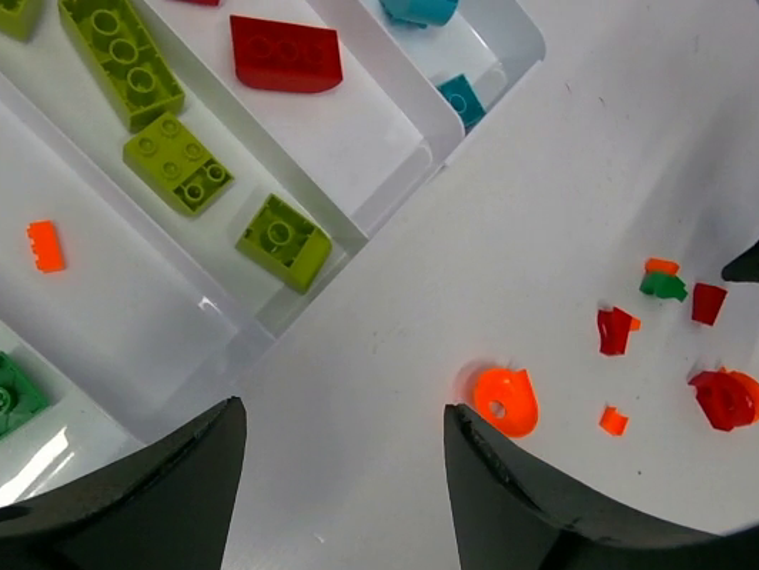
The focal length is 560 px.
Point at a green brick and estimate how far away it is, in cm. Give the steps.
Pixel: (111, 39)
Endpoints: (91, 72), (150, 37)
Size in the image = sqrt((150 - 91)^2 + (72 - 37)^2) = 69 px
True size ≈ 3.5 cm
Distance = focal length * true size / size in the image = 560 * 3.5 / 69 = 28.4 cm
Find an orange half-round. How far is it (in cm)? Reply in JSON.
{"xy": [504, 393], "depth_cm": 36.5}
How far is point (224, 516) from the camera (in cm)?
13.0
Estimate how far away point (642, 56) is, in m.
0.480
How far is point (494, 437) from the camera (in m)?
0.113
